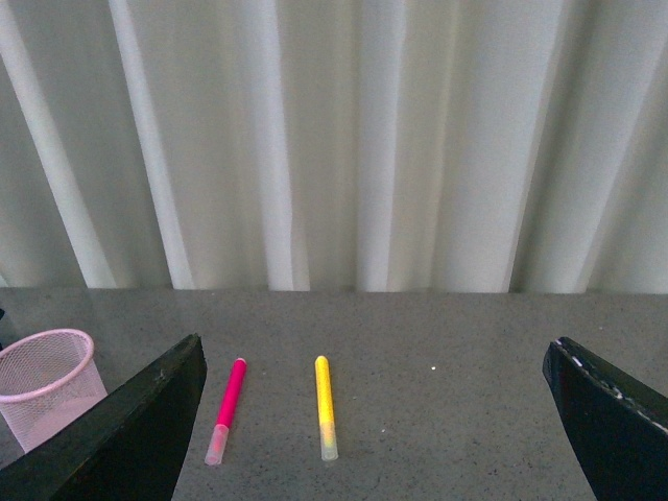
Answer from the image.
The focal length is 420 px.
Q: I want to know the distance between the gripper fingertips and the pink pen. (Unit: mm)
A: 378 mm.
